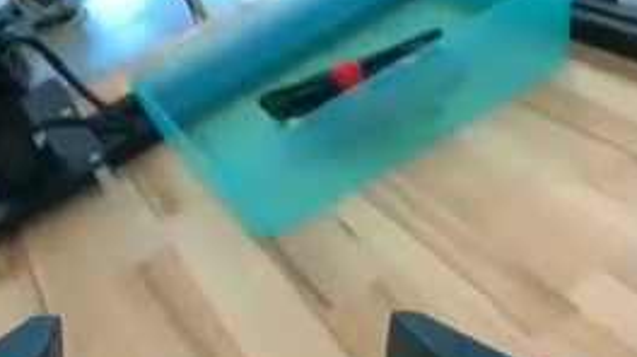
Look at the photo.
Q1. Estimate the camera's range to the surface at column 358, row 109.
A1. 0.468 m

Q2. Between the surface at column 372, row 319 and the surface at column 126, row 353, what's the distance?
A2. 0.141 m

Q3. What's the depth to the surface at column 372, row 319?
A3. 0.407 m

Q4. What's the distance from my viewpoint to the surface at column 413, row 109?
A4. 0.489 m

Q5. Looking at this photo, what's the depth of the surface at column 466, row 10?
A5. 0.625 m

Q6. If you stretched a string from the surface at column 503, row 116 straight to the surface at column 358, row 109, how long would it be?
A6. 0.100 m

Q7. What distance separates the surface at column 126, row 353 from the camera?
A7. 0.435 m

Q8. is the surface at column 228, row 34 behind the surface at column 503, row 116 depth-wise
True or false?
A8. true

